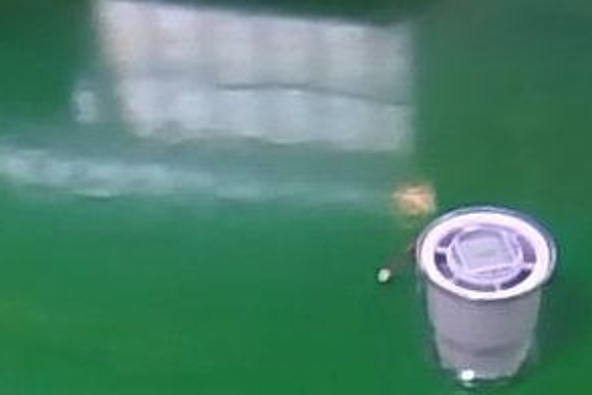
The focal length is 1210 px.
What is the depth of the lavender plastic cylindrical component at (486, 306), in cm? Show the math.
Endpoints: (485, 207), (485, 382)
Physical size ≈ 7.7 cm
Apparent size = 382 - 207 = 175 px
Depth = focal length · physical size / apparent size = 1210 · 7.7 / 175 = 53.2 cm
